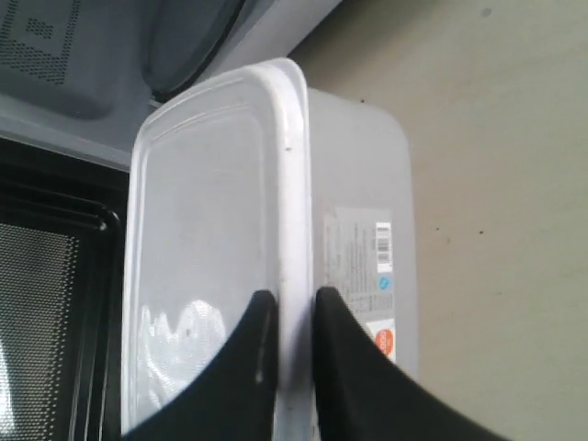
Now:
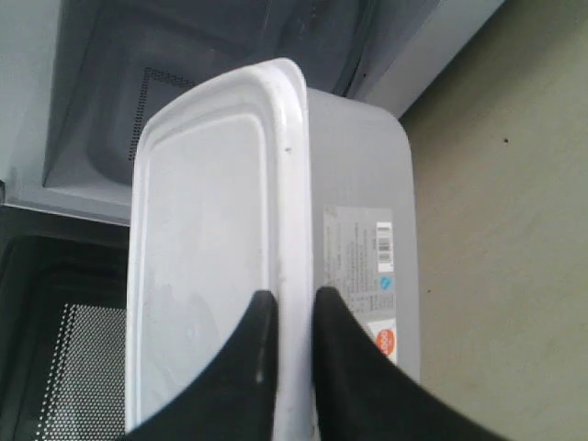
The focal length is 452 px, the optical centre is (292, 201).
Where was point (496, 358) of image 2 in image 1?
hidden
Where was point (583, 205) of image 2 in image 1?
[418, 161]
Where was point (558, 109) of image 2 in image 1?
[419, 70]
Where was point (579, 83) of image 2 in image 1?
[440, 47]
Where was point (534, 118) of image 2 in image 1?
[399, 76]
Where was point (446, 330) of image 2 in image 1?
hidden
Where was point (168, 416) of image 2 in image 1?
on the gripper
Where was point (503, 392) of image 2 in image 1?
hidden
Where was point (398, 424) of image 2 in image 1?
on the gripper
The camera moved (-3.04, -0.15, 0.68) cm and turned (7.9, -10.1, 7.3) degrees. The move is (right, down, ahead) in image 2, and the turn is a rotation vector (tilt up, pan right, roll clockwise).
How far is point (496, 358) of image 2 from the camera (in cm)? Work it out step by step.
In image 1: hidden, so can't triangulate
Depth ~ 22.6 cm
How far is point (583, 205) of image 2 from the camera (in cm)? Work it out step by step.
In image 1: (418, 161)
Lens distortion: small
Corrected for the turn = (418, 161) rotated by (-7.9, 10.1, -7.3) degrees = (506, 201)
Disparity in x = 506 - 583 = -77 px
Pixels from centre = 506 - 292 = 214 px
Depth = (focal length * move right - pixels from centre * move ahead) / disparity = (452 * (-3.04) - 214 * 0.68) / (-77) = (-1374.08 - 145.52) / (-77) = -1519.6 / (-77) = 19.7 cm
